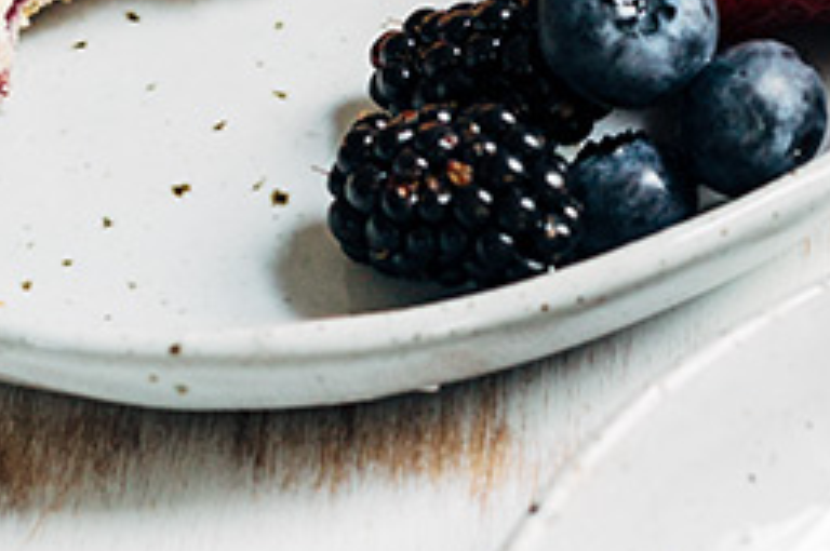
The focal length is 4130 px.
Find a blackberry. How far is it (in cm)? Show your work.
Location: (452, 199)
Endpoints: (329, 183), (578, 212)
Apparent size = sqrt((578 - 329)**2 + (212 - 183)**2) = 251 px
Real size ~ 2.4 cm
Distance from the camera = focal length * real size / apparent size = 4130 * 2.4 / 251 = 39.5 cm
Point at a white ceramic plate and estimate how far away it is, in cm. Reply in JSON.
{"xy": [225, 50], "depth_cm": 43.4}
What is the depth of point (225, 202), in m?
0.42
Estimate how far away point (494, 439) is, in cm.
40.7
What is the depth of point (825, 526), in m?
0.38
